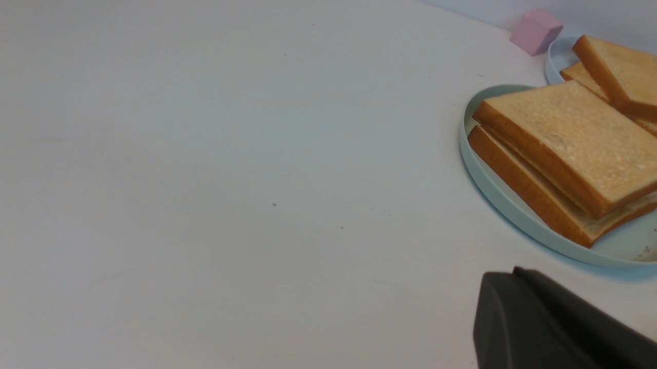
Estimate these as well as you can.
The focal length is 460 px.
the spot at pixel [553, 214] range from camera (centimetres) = 30
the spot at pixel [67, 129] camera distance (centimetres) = 26
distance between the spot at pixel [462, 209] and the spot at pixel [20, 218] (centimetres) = 25
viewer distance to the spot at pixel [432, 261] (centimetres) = 28
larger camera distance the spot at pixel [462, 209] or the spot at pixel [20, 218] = spot at pixel [462, 209]
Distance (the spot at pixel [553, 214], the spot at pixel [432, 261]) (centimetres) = 9
